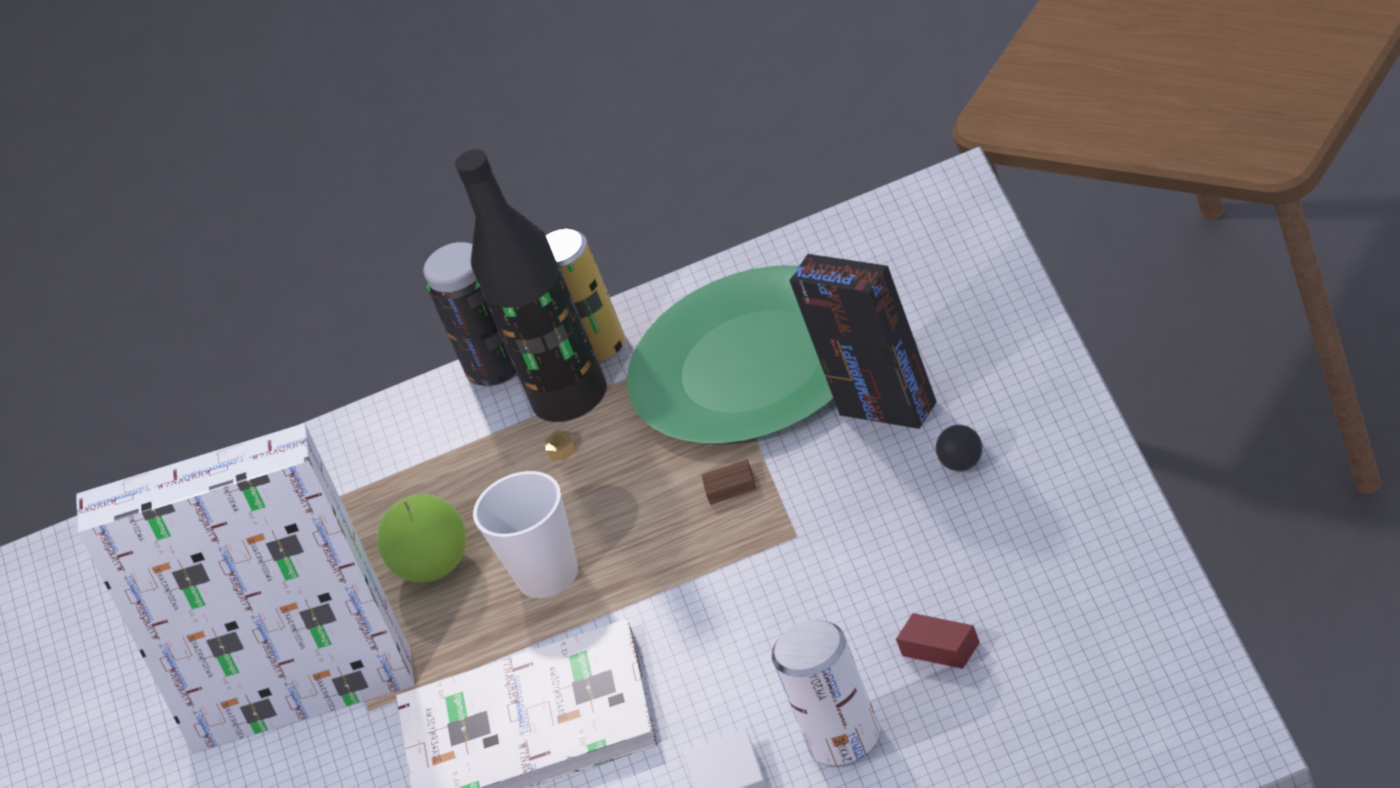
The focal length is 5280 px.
Q: Find the distance between the block at (728, 482) and the camera. (Unit: m) A rough figure will do.
A: 4.9 meters
Q: The ball at (959, 447) is how far from the camera in m? A rough figure will do.
A: 4.8 meters
Q: Based on this photo, what's the distance between the box at (245, 588) and the bottle at (529, 301) in m? A rough figure will do.
A: 0.4 meters
